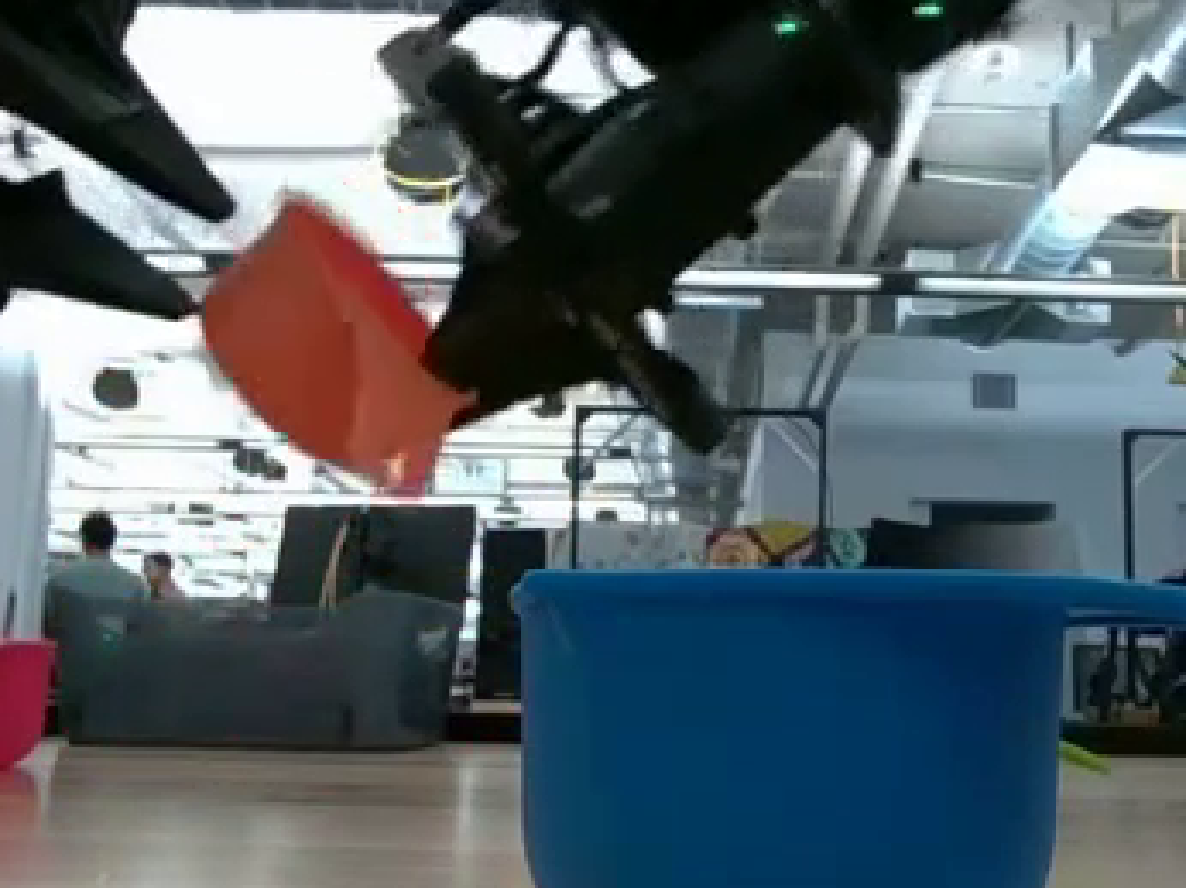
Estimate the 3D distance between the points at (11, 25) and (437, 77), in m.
0.109
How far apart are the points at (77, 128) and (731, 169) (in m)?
0.200
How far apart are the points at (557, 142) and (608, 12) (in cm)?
5.2
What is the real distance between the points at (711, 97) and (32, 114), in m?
0.204
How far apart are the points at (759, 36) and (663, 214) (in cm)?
7.1
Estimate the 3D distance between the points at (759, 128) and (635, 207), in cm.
5.3
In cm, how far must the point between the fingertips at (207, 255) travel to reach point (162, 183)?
2.6
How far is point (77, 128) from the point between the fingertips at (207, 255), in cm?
4.7
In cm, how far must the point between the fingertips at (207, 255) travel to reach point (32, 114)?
5.5
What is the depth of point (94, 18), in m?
0.318
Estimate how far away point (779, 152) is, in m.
0.401
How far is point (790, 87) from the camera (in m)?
0.391
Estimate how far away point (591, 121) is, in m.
0.408
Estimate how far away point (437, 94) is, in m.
0.319
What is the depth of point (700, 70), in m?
0.387
